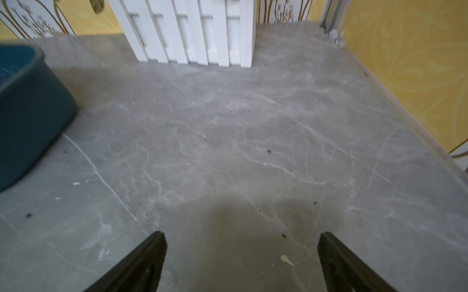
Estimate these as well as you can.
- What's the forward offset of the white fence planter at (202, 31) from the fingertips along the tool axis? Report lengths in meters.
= 0.229
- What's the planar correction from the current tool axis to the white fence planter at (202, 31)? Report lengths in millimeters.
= left: 58 / up: 121
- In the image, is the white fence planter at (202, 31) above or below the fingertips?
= above
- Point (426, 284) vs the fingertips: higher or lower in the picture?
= lower
